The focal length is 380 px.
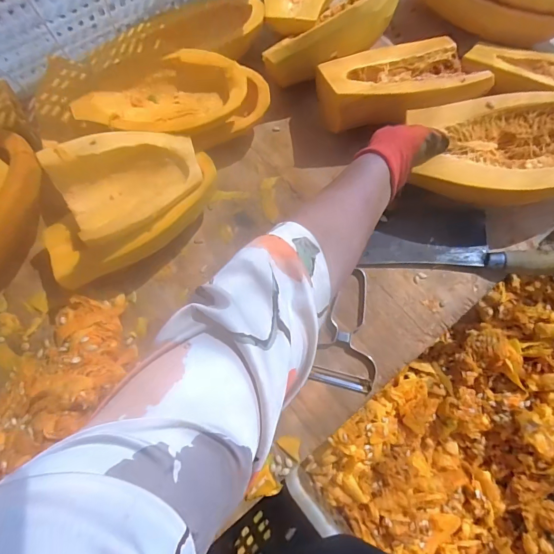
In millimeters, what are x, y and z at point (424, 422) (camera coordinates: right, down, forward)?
(225, 221, 574)

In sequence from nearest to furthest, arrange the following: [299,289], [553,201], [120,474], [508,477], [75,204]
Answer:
[120,474] → [299,289] → [75,204] → [553,201] → [508,477]

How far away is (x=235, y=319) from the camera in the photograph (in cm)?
19.5

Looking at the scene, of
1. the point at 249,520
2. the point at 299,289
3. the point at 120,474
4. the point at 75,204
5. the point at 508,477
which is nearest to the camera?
the point at 120,474

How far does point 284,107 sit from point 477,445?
0.603 meters

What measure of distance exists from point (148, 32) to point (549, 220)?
0.633 m

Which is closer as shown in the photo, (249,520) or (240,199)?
(240,199)

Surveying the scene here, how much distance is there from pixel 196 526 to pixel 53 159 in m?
0.405

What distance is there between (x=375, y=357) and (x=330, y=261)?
0.217 metres

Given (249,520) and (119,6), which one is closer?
(119,6)

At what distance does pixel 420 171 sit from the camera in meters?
0.463

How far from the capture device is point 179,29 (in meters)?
0.561

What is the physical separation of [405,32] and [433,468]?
69.7 centimetres

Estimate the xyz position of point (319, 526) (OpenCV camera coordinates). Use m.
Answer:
(0.046, 0.275, 0.416)

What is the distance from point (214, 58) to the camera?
0.483 metres

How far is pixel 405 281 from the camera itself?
486 mm

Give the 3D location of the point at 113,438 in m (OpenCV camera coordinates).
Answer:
(-0.063, 0.062, 0.145)

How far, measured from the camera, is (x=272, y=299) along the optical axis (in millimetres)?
228

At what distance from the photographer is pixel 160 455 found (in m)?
0.147

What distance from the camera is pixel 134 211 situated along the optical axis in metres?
0.436

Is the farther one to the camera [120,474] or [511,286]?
[511,286]

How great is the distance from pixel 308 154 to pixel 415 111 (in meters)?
0.168

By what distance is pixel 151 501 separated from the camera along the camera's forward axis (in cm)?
13.5
